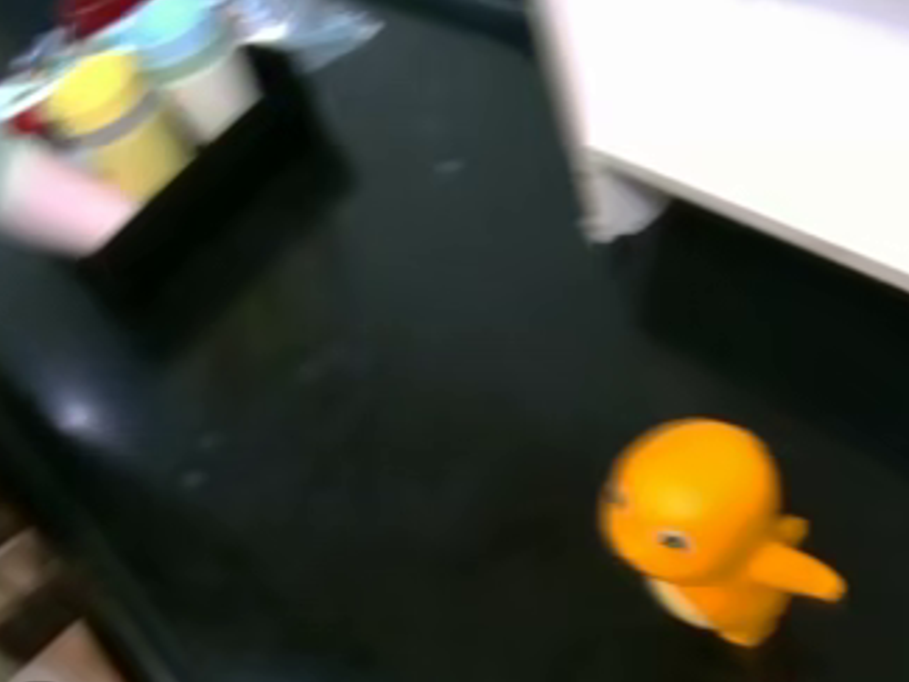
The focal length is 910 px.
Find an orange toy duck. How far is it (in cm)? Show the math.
Pixel: (697, 526)
Edges: (644, 572), (780, 495)
Size in the image = sqrt((780 - 644)^2 + (572 - 495)^2) = 156 px
True size ≈ 6.0 cm
Depth = focal length * true size / size in the image = 910 * 6.0 / 156 = 35.0 cm
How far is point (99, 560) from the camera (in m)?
0.594
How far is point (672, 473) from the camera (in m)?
0.343
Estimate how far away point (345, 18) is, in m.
0.891
